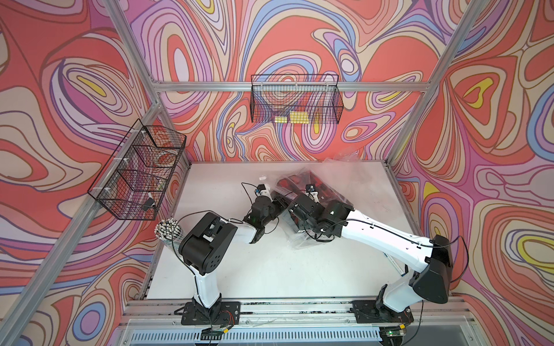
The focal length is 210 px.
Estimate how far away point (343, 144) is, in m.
1.19
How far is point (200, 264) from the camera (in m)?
0.49
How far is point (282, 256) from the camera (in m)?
0.89
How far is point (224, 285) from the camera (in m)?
0.83
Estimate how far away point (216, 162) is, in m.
1.27
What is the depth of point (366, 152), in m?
1.23
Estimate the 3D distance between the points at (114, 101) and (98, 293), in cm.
62.7
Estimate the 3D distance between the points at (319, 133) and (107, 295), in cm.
110.0
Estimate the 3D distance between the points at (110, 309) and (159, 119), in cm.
77.6
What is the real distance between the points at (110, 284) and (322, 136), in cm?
108.5
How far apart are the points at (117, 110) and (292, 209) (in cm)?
69.7
